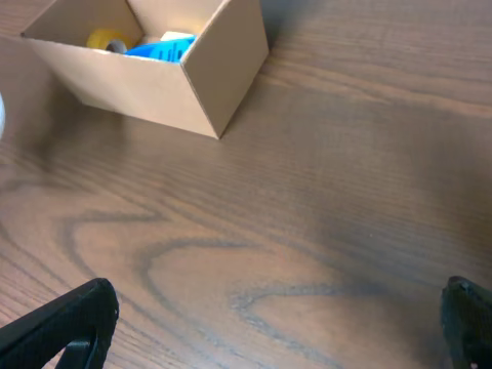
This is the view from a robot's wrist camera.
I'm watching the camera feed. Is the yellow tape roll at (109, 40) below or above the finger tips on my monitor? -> In the shot, the yellow tape roll at (109, 40) is above the finger tips.
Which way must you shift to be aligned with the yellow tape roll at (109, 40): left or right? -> I'd say left.
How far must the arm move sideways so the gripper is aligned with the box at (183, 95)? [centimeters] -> Estimate: 8.3 centimeters to the left.
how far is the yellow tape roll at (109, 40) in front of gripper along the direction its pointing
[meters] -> 0.343 meters more.
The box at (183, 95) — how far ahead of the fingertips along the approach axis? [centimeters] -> 22.6 centimeters from the fingertips.
